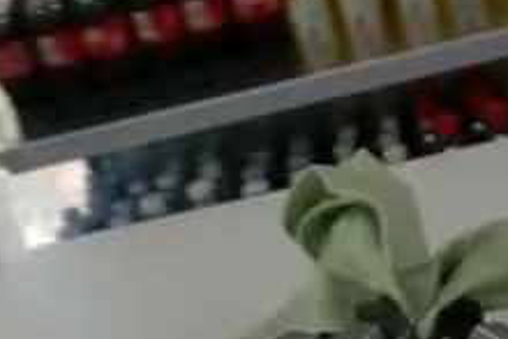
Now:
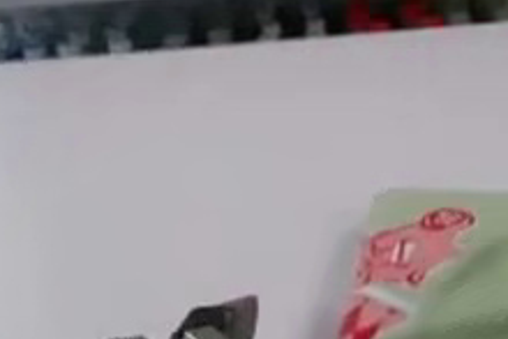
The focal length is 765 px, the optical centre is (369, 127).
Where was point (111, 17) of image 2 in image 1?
[202, 142]
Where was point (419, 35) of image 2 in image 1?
[444, 156]
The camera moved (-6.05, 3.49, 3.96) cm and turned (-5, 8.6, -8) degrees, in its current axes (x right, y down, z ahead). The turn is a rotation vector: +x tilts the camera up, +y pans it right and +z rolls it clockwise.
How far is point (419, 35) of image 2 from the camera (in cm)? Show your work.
In image 1: (444, 156)
Lens distortion: small
With the camera's turn undone = (444, 156) rotated by (5, -8.6, 8) degrees = (329, 91)
Parallax in x = 329 − 419 = -90 px
Pixels from centre = 329 − 369 = -40 px
Depth = (focal length × move right − pixels from centre × move ahead) / parallax = (765 × (-6.05) − (-40) × 3.96) / (-90) = (-4628.25 − (-158.4)) / (-90) = -4469.85 / (-90) = 49.7 cm
